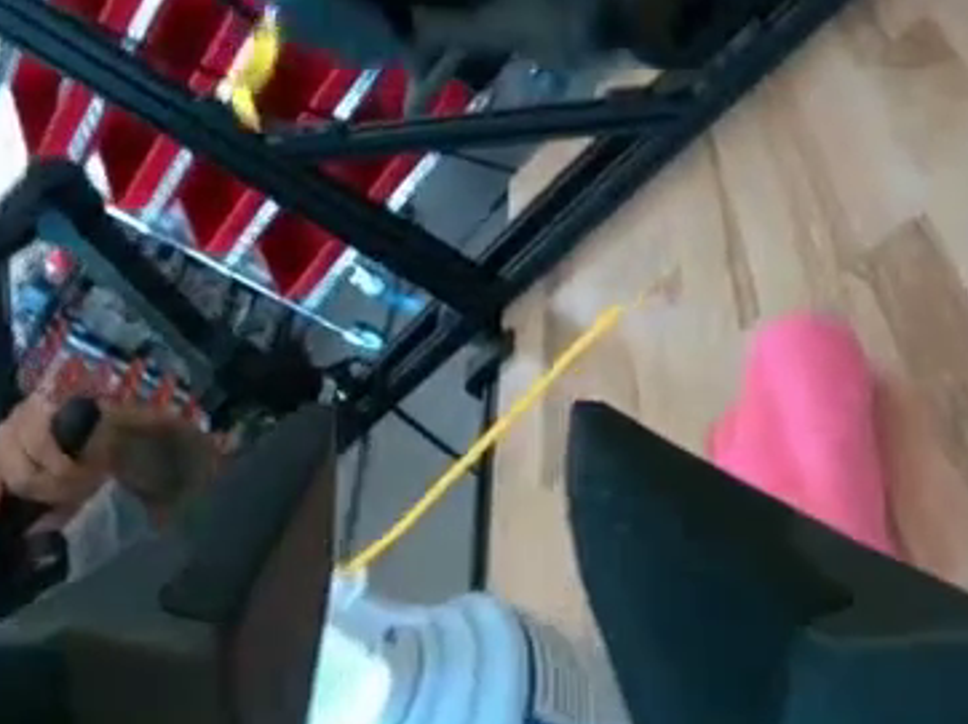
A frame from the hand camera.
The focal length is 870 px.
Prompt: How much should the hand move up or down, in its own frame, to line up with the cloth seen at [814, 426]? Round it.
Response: It's 0.11 metres down in the gripper's frame.

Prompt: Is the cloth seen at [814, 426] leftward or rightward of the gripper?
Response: For the cloth seen at [814, 426], it's right.

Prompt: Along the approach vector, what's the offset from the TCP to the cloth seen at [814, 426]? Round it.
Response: 0.20 metres or so.

